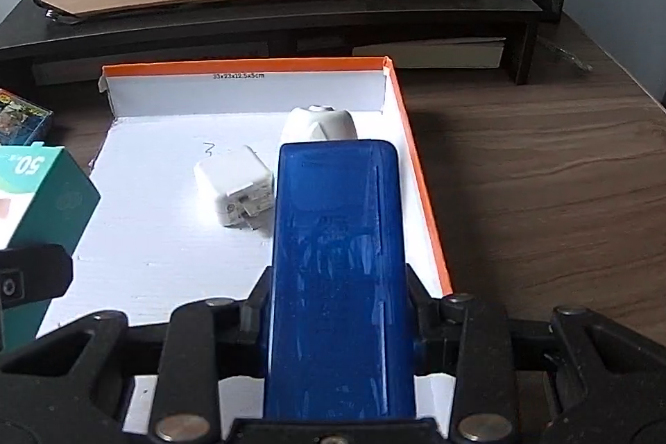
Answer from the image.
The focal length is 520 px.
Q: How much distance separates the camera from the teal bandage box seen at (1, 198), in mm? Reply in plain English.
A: In this image, the depth of the teal bandage box seen at (1, 198) is roughly 157 millimeters.
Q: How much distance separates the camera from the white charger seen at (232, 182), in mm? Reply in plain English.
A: In this image, the depth of the white charger seen at (232, 182) is roughly 309 millimeters.
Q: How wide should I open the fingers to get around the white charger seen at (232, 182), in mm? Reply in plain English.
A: In reality, the white charger seen at (232, 182) is 44 millimeters wide.
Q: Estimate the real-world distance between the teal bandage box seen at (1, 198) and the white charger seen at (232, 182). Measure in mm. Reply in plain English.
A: The distance of the teal bandage box seen at (1, 198) from the white charger seen at (232, 182) is about 162 millimeters.
